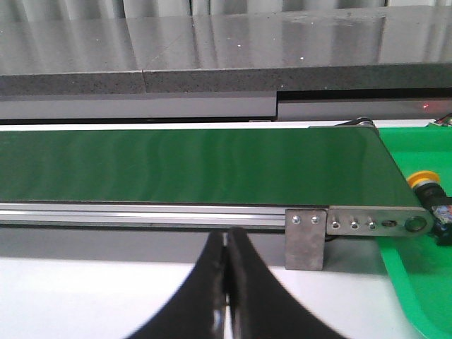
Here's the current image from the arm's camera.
Is more or less of the green tray at (x=418, y=264) found on the photo's left half than on its right half?
[A] more [B] less
B
Which side should I shove the metal bracket from, right or left, so it slides out of the frame across the more distant side edge?
[A] left [B] right
B
